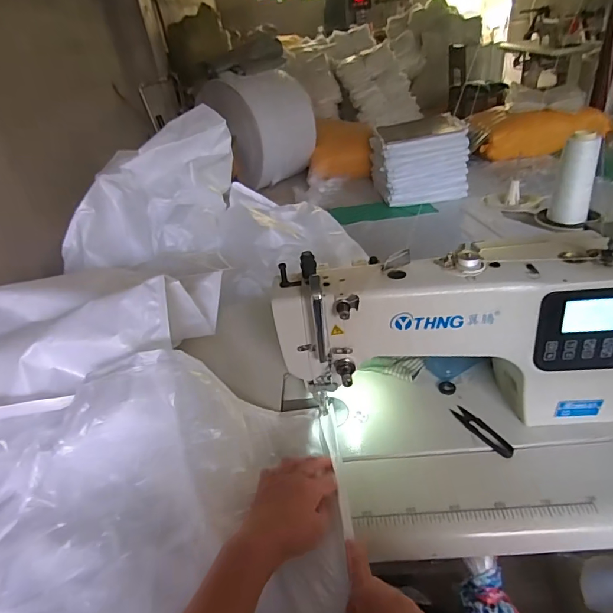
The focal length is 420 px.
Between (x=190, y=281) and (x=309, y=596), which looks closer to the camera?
(x=309, y=596)

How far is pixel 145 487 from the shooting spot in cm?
54.5

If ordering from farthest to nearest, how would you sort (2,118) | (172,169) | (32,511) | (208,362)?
(2,118), (172,169), (208,362), (32,511)

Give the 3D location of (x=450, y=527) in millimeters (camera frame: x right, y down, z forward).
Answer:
(166, 255, 488)

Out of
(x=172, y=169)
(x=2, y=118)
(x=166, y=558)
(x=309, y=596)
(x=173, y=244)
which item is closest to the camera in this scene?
(x=309, y=596)

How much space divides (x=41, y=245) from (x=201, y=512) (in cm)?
201.1

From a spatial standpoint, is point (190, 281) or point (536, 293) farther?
point (190, 281)

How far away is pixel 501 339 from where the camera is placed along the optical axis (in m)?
0.499

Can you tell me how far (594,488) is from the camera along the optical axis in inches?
19.48

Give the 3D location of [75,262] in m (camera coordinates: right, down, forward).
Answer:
(-0.678, -0.129, 1.241)

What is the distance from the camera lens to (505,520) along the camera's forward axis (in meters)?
0.485

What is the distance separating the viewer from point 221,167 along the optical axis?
1466 millimetres

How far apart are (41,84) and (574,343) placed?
8.351 feet

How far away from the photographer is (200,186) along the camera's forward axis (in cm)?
137.0

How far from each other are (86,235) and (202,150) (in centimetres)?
45.3

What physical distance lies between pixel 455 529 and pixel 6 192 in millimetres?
2131

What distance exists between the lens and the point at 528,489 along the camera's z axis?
50.6cm

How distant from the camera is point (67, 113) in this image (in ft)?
7.278

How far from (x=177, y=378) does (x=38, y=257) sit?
1880 millimetres

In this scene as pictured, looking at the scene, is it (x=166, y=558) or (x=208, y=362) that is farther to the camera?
(x=208, y=362)

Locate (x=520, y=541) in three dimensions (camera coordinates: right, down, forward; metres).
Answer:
(0.237, 0.260, 0.468)

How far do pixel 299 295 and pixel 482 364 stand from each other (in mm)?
360

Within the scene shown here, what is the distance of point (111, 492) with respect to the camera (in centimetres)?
54.1
